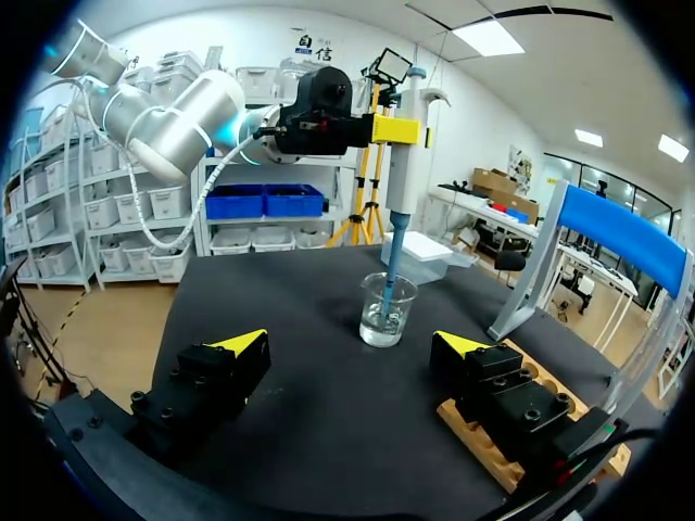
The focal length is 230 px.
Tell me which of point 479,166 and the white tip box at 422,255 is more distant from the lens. Of point 479,166 and the white tip box at 422,255, the more distant from the viewpoint is point 479,166.
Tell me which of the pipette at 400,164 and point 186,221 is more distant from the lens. Of the pipette at 400,164 and point 186,221, the more distant from the viewpoint is point 186,221.
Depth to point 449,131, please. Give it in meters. The distance from the camera to point 449,131 is 2.495 m.
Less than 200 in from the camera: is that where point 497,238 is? yes
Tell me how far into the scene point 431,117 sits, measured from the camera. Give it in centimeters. Point 431,117 appears at a camera distance of 232.0 cm.
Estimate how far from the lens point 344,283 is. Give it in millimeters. In this image, the depth of point 344,283 is roughly 425 mm.
